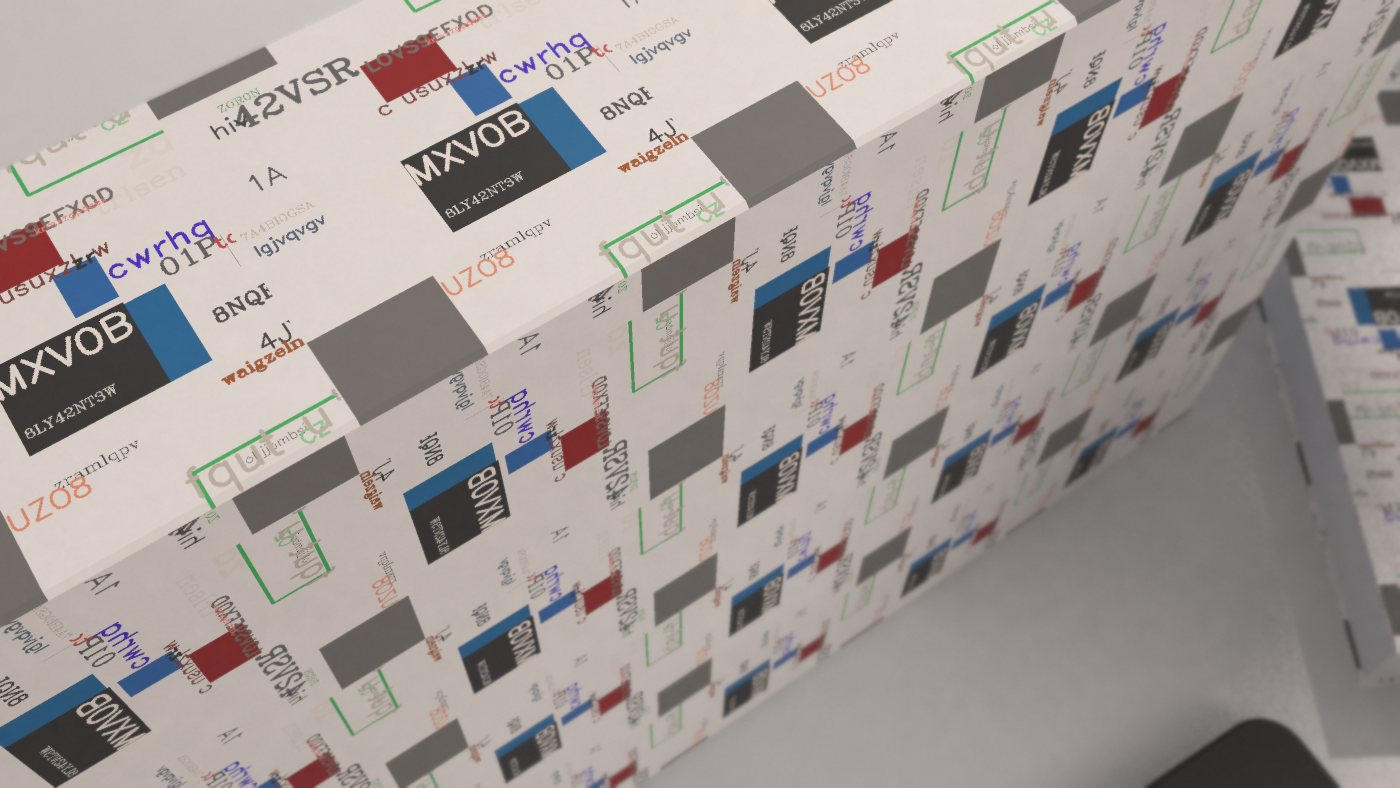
Need to know how much deeper the surface at (x=558, y=647) is than the surface at (x=167, y=127). I need it in cm. Tell me briefly.

Looks like 7.0 centimetres.

Straight-line distance, the surface at (x=1280, y=109) to the surface at (x=167, y=127)? I need it in cm. Tell me briefly.

Straight line: 19.1 centimetres.

I'd like the distance from the camera to the surface at (x=725, y=232). I need it in cm. Tell me briefly.

About 18.8 centimetres.

Identify whichever of the surface at (x=1218, y=375) and the surface at (x=1280, y=109) lies farther from the camera. Tell me briefly.

The farther one is the surface at (x=1218, y=375).

Is it more than 51 centimetres from the camera to the surface at (x=1105, y=241)?

No.

Give the depth of the surface at (x=1121, y=301) relative to the camera. I need it in cm. Tell me briefly.

30.4 centimetres, roughly.

